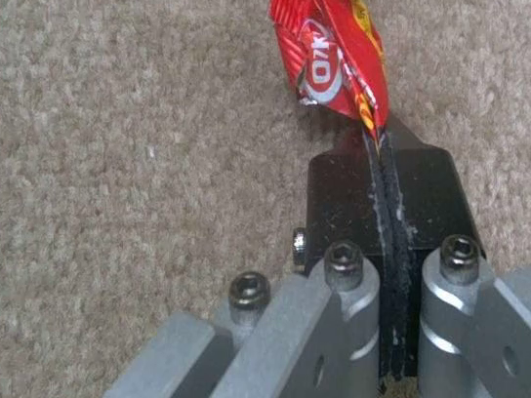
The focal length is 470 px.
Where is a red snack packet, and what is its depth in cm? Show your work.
Pixel: (327, 36)
Opposite edges: (282, 57), (369, 17)
Size in the image = √((369 - 282)² + (57 - 17)²) = 96 px
Actual size ≈ 2.3 cm
Distance = focal length · actual size / size in the image = 470 · 2.3 / 96 = 11.3 cm
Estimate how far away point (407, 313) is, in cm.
10.0
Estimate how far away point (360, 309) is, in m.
0.086
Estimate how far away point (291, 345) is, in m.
0.071
